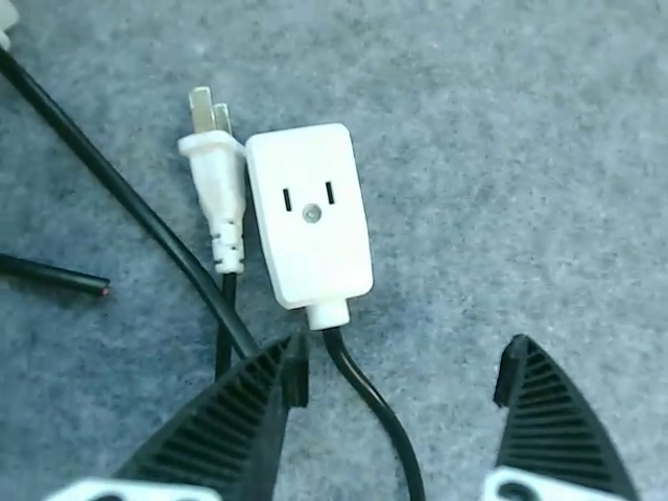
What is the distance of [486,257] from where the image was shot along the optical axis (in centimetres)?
15.2

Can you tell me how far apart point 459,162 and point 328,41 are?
59 mm

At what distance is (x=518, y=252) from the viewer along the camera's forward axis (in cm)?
15.3

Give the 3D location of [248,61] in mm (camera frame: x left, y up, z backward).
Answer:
(31, 61, -152)

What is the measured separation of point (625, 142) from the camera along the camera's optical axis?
0.541 feet

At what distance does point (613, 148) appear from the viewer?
163mm

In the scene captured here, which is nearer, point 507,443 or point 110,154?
point 507,443

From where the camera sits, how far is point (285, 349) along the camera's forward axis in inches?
4.44

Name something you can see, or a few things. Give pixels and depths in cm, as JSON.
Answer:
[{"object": "loose two-prong plug", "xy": [214, 172], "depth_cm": 13.5}]

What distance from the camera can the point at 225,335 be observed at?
136 mm

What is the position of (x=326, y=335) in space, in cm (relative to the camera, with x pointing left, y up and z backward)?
(0.6, -2.5, -14.1)

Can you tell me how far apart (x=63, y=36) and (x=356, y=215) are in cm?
10.7

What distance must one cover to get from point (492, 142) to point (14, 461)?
17.2 centimetres

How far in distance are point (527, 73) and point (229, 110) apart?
102 millimetres

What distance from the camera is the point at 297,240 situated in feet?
0.42

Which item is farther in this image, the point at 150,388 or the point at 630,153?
the point at 630,153

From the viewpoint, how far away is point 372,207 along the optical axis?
5.88 inches

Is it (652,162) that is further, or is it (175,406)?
(652,162)
